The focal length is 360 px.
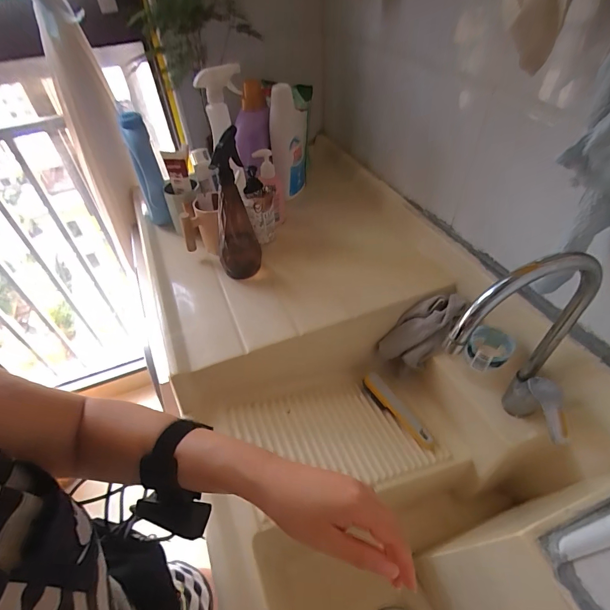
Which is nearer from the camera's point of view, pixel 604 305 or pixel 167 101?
pixel 604 305

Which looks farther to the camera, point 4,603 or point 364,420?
point 364,420

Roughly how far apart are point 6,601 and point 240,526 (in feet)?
0.909

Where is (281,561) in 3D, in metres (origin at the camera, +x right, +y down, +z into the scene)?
(-0.043, 0.468, 0.620)

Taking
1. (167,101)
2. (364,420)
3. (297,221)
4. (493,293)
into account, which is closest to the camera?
(493,293)

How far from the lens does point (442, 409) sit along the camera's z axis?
2.103ft

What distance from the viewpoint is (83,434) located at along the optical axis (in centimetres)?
33.2

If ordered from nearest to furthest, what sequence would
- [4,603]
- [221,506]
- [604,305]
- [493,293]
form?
[4,603]
[493,293]
[221,506]
[604,305]

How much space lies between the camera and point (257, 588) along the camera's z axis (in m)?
0.422

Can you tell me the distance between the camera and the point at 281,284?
0.713 meters

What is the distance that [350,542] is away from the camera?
26.5cm

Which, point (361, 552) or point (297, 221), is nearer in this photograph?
point (361, 552)

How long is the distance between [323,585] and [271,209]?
0.704m

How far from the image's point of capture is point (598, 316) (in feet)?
1.685

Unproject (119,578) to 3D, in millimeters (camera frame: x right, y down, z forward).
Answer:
(-209, 307, 373)

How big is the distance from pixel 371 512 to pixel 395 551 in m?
0.033

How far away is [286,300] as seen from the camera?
70.0 cm

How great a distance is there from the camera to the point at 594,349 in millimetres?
533

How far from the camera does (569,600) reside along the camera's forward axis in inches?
12.88

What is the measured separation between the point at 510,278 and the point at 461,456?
1.201 feet

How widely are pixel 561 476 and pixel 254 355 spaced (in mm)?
588

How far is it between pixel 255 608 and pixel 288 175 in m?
0.847

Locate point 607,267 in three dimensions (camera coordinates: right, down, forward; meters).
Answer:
(0.381, -0.045, 0.479)
